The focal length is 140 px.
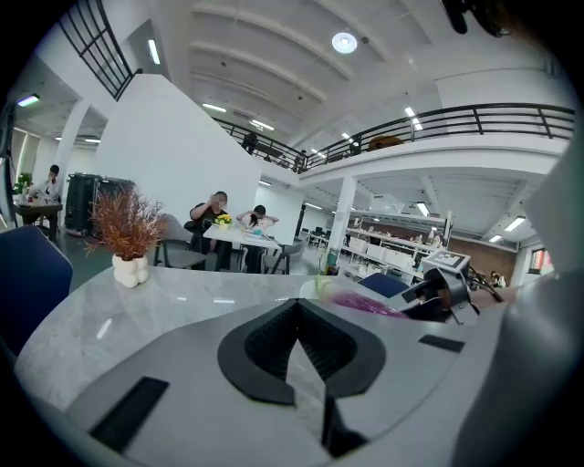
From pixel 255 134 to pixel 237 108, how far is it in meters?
3.319

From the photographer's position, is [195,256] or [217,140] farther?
[217,140]

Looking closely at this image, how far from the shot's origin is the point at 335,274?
2626mm

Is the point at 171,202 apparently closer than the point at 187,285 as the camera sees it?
No

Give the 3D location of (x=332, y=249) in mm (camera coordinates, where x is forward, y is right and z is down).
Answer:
(2952, 837, 369)

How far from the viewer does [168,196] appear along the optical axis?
2111mm

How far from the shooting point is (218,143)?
240.8cm

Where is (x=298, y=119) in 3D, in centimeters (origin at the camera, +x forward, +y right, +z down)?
(569.9, 22.3, -561.7)

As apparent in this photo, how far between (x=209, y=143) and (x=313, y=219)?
5360mm

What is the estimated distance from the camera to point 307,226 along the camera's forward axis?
22.098 ft

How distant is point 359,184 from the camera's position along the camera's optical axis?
385.1cm

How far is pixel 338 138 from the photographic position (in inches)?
237.92

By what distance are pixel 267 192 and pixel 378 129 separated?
4.352 metres

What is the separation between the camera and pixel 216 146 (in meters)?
2.401

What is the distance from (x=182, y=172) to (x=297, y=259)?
2.754 meters

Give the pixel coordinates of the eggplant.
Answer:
[362, 304]

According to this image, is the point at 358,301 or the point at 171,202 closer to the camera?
the point at 358,301

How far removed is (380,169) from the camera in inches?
91.11
